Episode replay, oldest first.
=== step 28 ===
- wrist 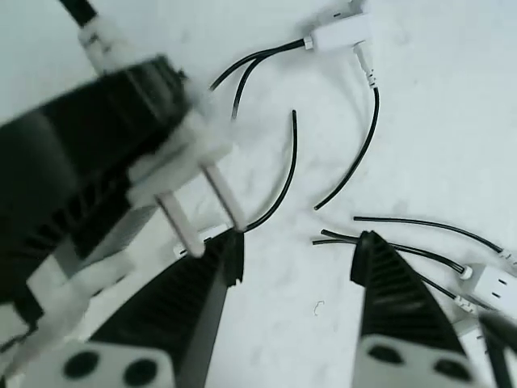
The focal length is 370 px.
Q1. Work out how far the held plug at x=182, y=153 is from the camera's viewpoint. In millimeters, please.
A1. 102

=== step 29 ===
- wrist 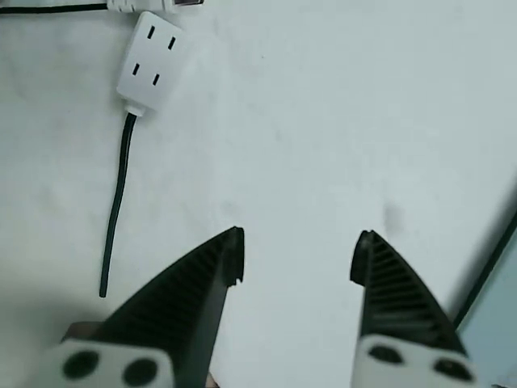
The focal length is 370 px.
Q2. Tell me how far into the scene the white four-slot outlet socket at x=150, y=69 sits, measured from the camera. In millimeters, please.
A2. 210

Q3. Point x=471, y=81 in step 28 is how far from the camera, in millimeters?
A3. 343

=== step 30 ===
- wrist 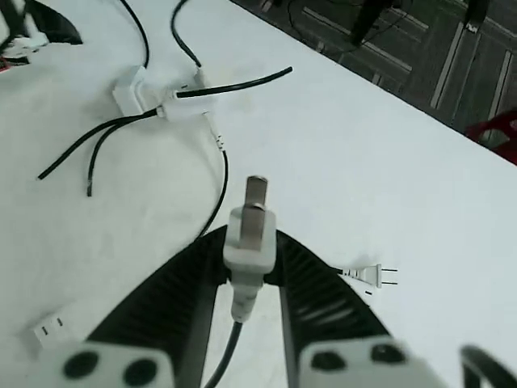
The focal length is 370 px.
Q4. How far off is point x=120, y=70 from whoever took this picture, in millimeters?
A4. 397

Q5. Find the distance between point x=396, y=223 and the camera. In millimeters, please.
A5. 394

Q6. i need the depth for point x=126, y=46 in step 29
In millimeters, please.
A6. 224

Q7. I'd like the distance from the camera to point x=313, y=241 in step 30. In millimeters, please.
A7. 371

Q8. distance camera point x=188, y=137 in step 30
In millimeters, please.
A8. 383

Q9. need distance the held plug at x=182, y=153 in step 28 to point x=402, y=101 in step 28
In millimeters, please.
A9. 295

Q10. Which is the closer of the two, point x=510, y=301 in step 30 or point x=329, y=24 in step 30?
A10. point x=510, y=301 in step 30

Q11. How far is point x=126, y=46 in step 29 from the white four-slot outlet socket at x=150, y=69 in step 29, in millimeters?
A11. 30

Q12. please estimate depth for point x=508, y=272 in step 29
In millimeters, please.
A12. 267

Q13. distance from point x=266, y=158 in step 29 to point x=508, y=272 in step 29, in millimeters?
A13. 196

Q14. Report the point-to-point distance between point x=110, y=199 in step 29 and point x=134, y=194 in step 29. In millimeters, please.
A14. 16

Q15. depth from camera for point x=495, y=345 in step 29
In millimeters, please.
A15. 283

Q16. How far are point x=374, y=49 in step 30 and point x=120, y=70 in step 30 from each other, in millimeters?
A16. 1184

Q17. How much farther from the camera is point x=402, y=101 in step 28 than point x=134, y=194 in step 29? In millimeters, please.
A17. 94

